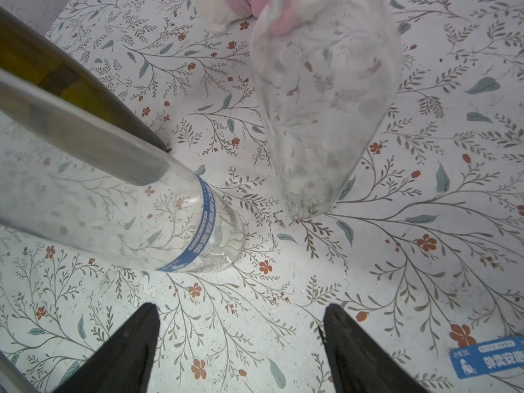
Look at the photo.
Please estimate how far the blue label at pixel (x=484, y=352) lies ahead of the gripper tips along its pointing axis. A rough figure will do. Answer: 5 cm
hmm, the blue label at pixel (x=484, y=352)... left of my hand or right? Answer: right
